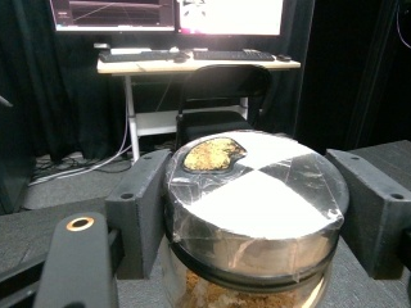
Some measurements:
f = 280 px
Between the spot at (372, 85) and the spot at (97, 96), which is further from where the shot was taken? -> The spot at (97, 96).
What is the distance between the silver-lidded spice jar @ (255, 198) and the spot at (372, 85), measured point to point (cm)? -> 133 cm.
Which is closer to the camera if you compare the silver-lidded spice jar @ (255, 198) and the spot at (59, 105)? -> The silver-lidded spice jar @ (255, 198).
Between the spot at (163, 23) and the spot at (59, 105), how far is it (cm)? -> 93 cm.
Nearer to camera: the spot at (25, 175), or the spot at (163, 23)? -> The spot at (25, 175).
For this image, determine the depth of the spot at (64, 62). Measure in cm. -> 180 cm.
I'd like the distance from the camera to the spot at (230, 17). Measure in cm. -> 201 cm.
